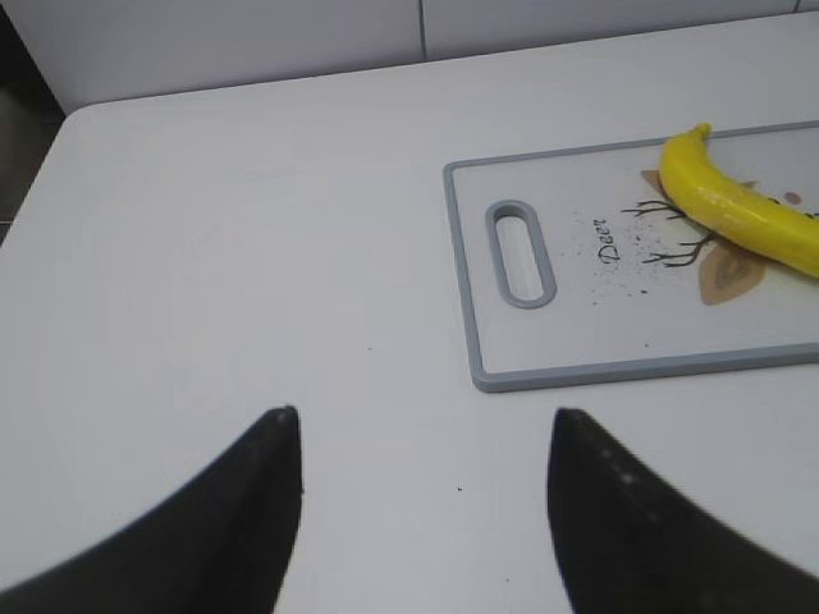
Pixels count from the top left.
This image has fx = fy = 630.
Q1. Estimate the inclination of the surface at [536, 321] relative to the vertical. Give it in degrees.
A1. 88 deg

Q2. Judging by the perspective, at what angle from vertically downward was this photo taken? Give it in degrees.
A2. 40 deg

